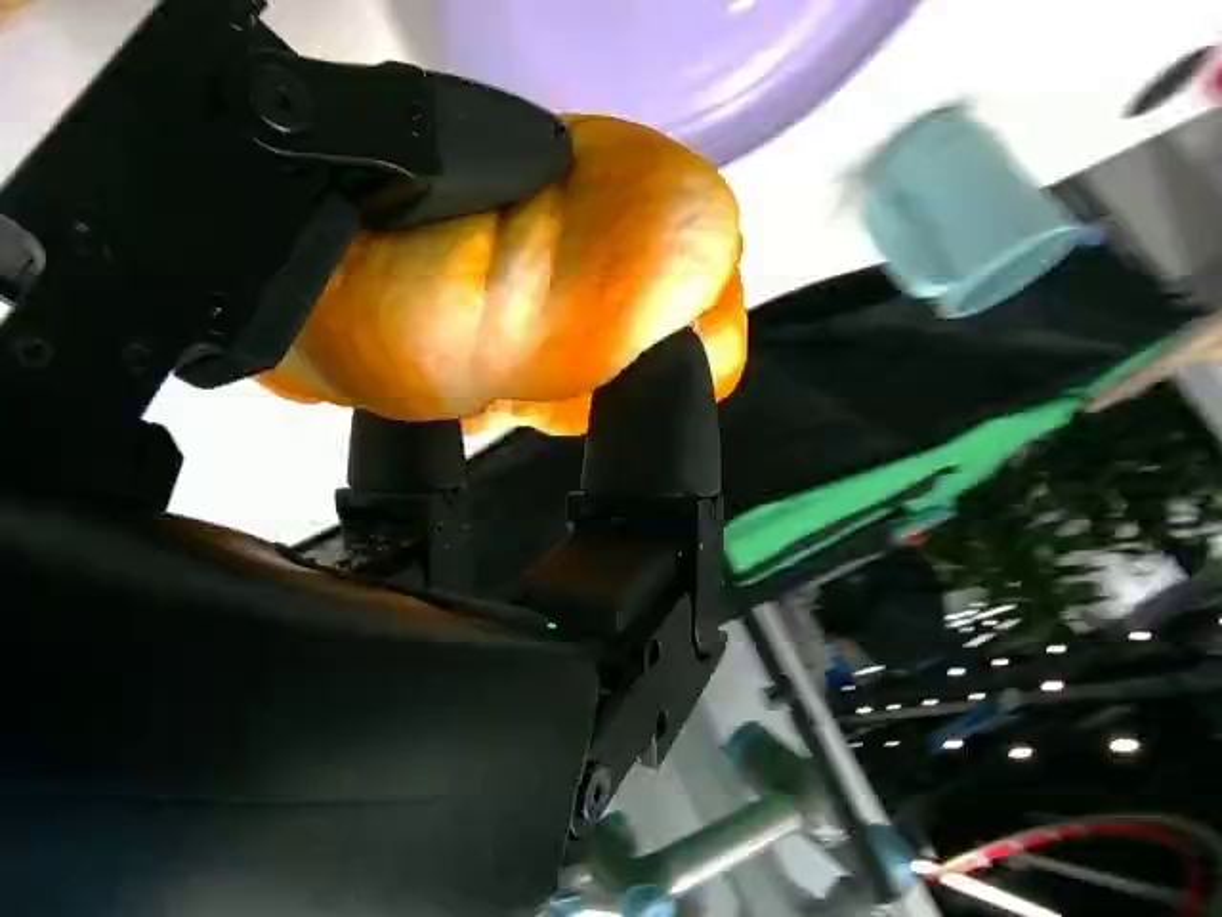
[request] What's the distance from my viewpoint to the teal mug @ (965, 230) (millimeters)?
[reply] It's 388 mm away.
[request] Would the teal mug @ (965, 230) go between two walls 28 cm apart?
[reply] Yes
